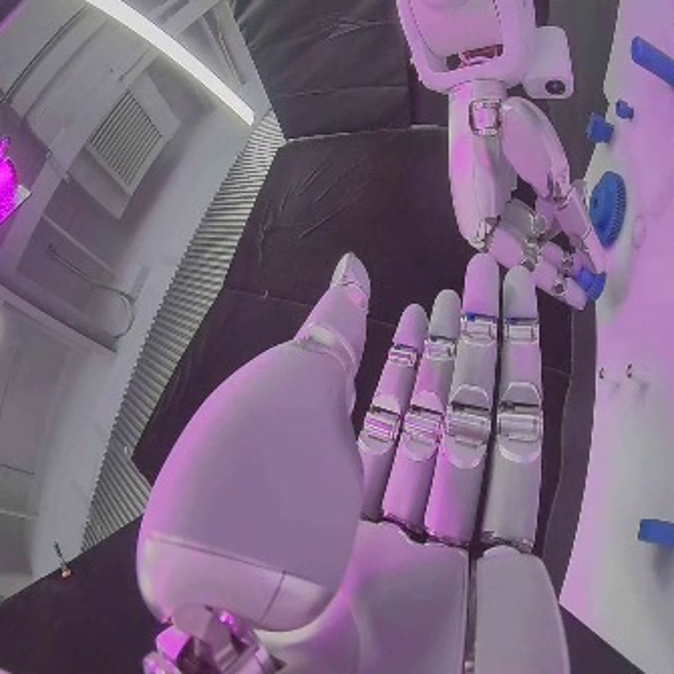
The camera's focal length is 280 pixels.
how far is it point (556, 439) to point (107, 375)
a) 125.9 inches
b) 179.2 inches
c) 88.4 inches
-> c
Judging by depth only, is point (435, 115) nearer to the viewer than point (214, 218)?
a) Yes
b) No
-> a
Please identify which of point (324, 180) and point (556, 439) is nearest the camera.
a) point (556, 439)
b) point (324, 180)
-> a
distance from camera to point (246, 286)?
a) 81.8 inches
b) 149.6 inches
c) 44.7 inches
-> c
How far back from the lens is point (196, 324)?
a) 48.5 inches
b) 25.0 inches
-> a
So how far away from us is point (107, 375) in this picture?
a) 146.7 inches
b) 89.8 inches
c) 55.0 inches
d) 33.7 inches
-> c
